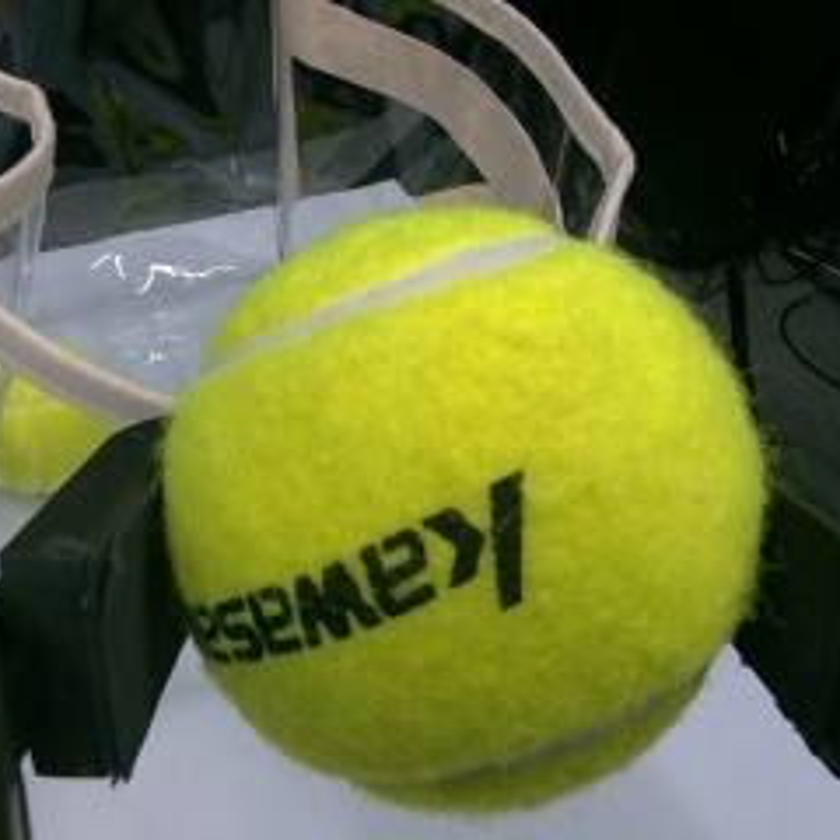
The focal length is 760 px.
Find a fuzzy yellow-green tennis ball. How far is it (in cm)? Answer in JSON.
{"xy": [463, 509], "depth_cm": 6.4}
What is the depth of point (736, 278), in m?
1.592
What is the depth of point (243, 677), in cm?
7.5
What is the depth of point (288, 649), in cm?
7.0
